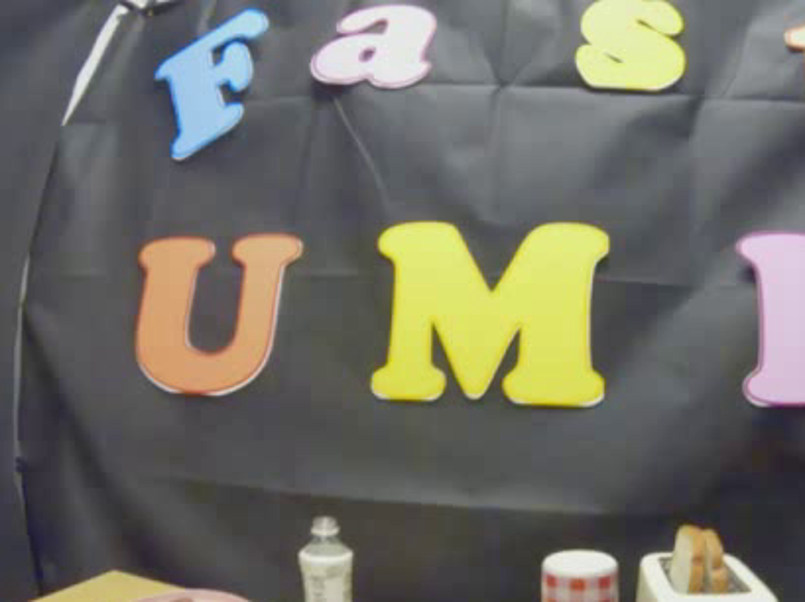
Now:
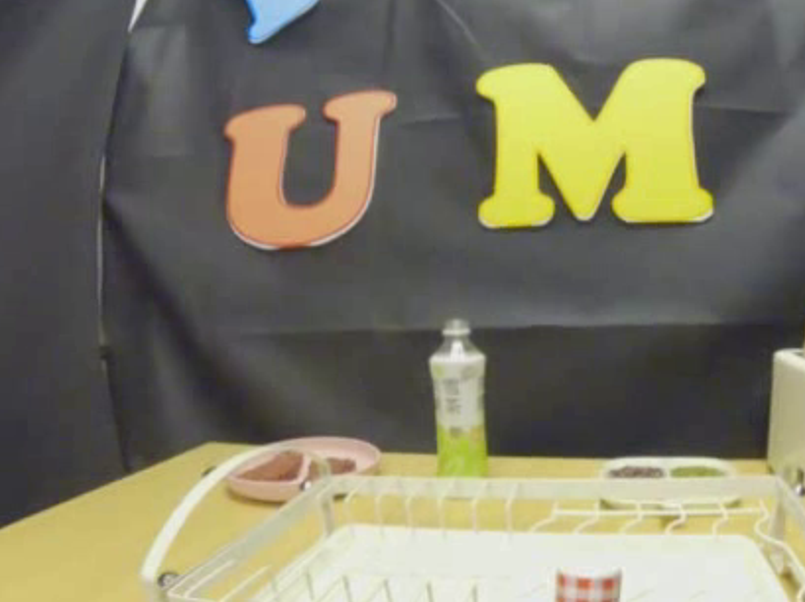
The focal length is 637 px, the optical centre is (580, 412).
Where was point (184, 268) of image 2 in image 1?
[95, 397]
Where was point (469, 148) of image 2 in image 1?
[367, 310]
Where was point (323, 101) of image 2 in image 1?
[232, 239]
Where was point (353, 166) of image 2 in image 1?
[255, 315]
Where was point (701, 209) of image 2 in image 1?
[591, 394]
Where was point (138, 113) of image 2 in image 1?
[67, 224]
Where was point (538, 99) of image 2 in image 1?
[438, 263]
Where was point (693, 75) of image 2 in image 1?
[598, 244]
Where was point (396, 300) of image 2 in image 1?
[289, 461]
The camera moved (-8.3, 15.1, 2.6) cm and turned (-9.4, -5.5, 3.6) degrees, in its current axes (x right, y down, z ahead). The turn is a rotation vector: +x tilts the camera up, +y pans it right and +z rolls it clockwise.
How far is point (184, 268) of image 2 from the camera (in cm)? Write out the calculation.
Same point in image 1: (95, 397)
Lens distortion: too large to triangulate
Depth ≈ 87.4 cm
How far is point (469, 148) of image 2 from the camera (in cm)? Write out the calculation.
Same point in image 1: (367, 310)
Lens distortion: too large to triangulate
Depth ≈ 86.7 cm
